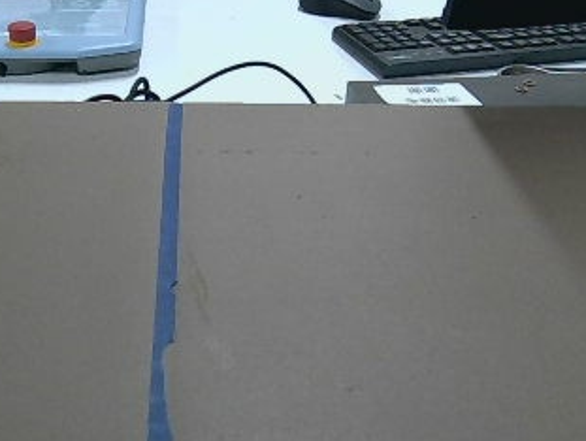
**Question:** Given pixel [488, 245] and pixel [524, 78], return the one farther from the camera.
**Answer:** pixel [524, 78]

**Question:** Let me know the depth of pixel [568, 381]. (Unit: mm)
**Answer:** 393

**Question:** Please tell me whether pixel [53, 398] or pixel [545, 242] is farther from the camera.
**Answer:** pixel [545, 242]

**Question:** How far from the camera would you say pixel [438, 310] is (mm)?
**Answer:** 430

